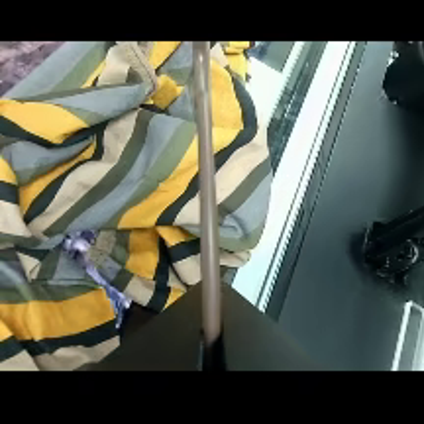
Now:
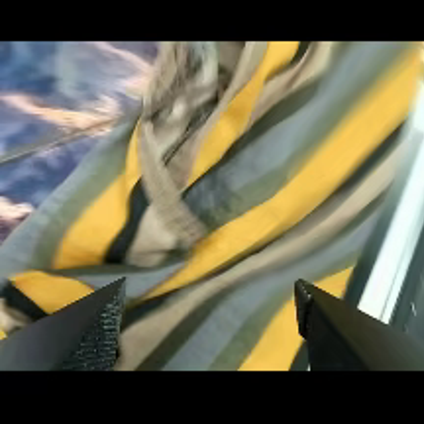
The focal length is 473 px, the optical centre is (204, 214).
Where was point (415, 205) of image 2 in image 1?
out of view
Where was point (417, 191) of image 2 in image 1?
out of view
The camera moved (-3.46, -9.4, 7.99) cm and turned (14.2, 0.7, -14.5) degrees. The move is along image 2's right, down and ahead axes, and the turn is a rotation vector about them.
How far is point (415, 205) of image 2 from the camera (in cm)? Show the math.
Same point in image 1: out of view, so can't triangulate
Depth: about 70.2 cm
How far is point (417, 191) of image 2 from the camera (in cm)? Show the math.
Same point in image 1: out of view, so can't triangulate
Depth: about 72.5 cm
